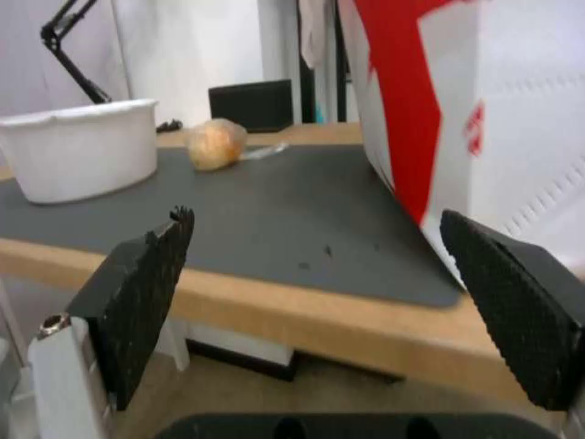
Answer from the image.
the black box at (251, 104) camera distance:
76.8 cm
the red-and-white takeout bag at (475, 116) depth value:
17.4 cm
farther item, the surface at (296, 381) vs the surface at (117, 95):
the surface at (296, 381)
the surface at (411, 257) distance from lens:
24.9 cm
spatial distance the black box at (251, 104) to the surface at (296, 381):
84.1 cm
the surface at (22, 57) depth from viewpoint:
107.3 cm
the surface at (124, 311) distance to camera:
7.7 cm
the surface at (444, 97) z distance from camera:
18.4 cm
